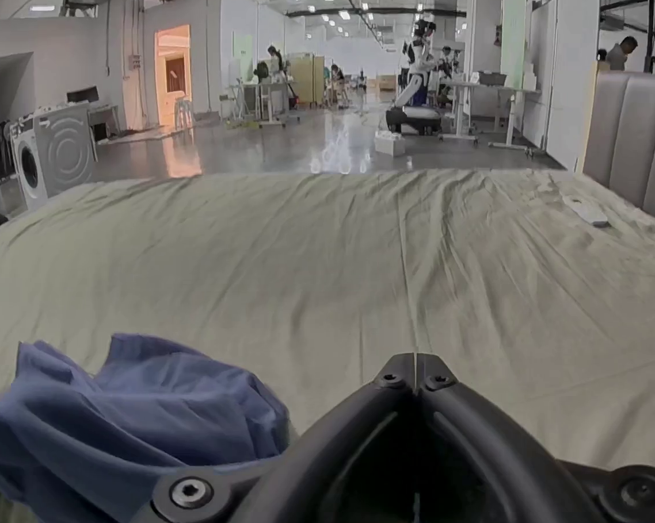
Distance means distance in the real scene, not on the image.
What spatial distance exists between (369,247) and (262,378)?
28.6cm

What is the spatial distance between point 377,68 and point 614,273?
710.0 centimetres

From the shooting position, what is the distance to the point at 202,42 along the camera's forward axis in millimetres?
5719

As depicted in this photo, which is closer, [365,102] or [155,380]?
[155,380]

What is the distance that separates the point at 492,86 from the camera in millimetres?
2891

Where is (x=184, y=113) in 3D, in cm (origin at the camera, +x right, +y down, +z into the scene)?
(-302.2, -276.9, 582.4)

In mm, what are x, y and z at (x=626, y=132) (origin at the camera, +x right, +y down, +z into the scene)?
(739, -316, 529)

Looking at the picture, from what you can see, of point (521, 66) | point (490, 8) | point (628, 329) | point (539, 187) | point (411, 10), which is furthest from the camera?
point (411, 10)

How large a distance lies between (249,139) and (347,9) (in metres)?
4.216

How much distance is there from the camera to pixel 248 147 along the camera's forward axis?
395.6 centimetres

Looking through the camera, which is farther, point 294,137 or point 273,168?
point 294,137

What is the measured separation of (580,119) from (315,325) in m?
2.717

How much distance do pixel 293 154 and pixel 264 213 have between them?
2.909 meters

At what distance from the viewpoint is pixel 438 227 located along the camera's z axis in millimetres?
570

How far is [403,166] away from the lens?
2.630 meters

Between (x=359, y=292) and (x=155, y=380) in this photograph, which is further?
(x=359, y=292)

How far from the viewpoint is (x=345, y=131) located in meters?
4.275

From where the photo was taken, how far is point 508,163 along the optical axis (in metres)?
2.596

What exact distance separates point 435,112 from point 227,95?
14.909 ft

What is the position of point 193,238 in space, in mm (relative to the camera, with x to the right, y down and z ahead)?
(-263, -37, 616)

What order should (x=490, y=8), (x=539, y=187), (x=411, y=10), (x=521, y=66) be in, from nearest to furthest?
(x=539, y=187)
(x=521, y=66)
(x=490, y=8)
(x=411, y=10)

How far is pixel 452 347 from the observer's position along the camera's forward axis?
0.328 meters

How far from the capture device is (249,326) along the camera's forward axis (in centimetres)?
39.8
